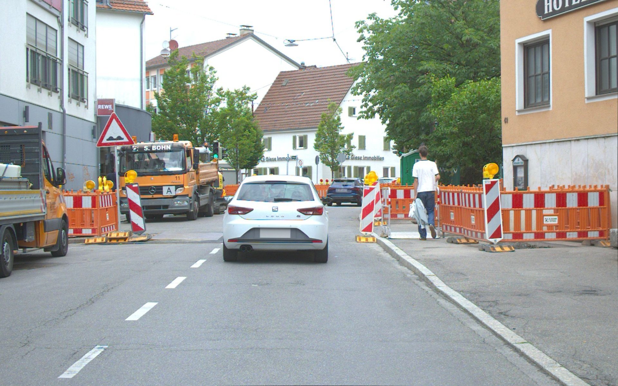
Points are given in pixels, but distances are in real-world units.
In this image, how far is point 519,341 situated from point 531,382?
5.92 ft

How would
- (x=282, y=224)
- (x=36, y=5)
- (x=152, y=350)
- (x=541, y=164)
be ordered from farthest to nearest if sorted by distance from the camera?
(x=36, y=5)
(x=541, y=164)
(x=282, y=224)
(x=152, y=350)

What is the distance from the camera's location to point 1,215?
1514 cm

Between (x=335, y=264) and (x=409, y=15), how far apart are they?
19331 millimetres

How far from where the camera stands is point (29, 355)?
9.08 m

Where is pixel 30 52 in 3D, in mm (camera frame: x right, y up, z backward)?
(-8532, 4191, -33973)

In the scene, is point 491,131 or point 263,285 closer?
point 263,285

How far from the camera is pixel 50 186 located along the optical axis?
18288mm

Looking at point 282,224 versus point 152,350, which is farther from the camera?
point 282,224

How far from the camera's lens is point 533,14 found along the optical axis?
76.0 ft

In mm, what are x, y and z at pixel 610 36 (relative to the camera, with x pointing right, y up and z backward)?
(5719, 2851, -20760)

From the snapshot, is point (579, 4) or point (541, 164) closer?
point (579, 4)

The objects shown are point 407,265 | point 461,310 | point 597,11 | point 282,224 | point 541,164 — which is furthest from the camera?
point 541,164

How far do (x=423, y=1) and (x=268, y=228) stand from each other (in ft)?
68.3

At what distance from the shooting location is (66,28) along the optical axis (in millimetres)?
38478

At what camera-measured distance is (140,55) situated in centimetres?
5895

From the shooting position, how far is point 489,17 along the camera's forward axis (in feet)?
112

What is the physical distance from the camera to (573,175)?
858 inches

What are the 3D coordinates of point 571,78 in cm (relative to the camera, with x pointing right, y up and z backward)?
(521, 216, -2169)

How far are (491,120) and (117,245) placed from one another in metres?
12.0

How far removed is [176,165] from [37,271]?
62.4ft

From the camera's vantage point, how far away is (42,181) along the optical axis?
18.3 m

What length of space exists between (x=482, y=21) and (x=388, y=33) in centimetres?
441
